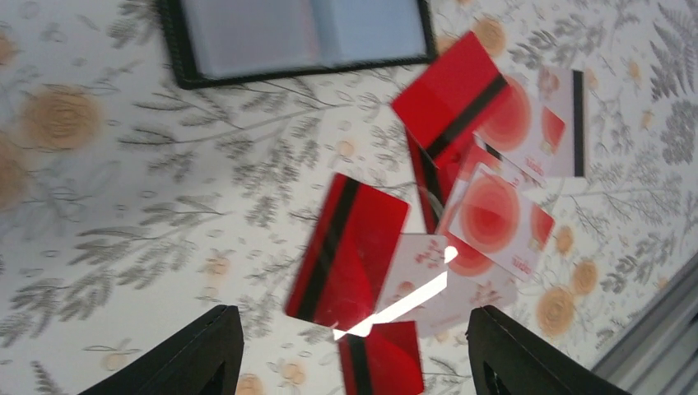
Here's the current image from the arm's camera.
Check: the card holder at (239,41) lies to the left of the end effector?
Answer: Yes.
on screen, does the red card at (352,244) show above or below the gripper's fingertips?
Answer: Above.
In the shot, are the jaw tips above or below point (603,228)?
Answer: Below.
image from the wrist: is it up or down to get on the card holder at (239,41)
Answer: Up.
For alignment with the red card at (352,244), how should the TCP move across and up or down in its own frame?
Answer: Left by 0.002 meters / down by 0.044 meters.
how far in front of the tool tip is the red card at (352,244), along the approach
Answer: 0.108 meters.
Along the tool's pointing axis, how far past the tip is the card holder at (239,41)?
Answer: 0.119 meters.
